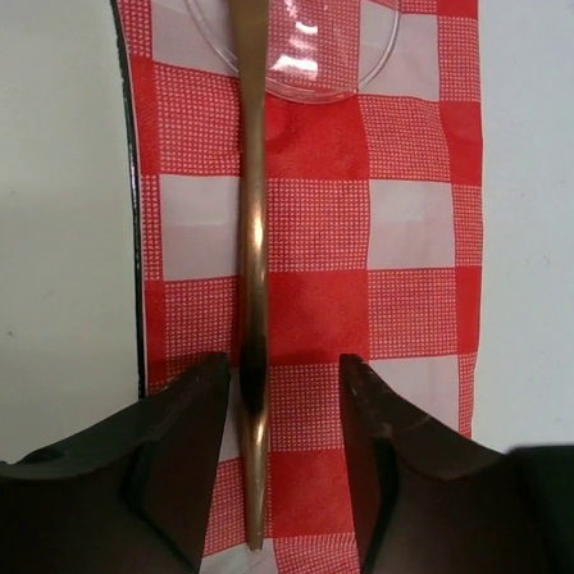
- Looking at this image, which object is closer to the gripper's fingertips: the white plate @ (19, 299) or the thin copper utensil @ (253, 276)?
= thin copper utensil
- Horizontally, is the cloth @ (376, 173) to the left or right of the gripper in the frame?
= right
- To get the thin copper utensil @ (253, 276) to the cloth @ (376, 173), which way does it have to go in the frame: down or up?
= up
